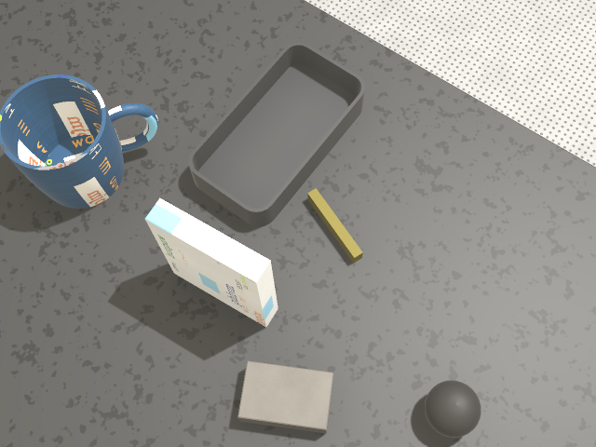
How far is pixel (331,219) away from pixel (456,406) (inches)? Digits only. 7
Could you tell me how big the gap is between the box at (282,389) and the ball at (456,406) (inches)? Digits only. 3
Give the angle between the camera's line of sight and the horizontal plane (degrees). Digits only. 68
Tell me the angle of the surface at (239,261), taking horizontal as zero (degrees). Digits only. 0
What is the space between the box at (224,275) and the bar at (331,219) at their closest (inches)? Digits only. 3
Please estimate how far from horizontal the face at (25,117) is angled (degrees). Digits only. 88
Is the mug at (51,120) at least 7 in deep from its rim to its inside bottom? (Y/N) N
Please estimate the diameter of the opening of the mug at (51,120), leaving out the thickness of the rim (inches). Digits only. 3
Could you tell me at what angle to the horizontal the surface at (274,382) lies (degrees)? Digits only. 0
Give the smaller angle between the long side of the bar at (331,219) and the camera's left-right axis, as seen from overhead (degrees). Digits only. 57
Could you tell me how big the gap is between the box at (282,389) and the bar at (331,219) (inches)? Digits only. 4
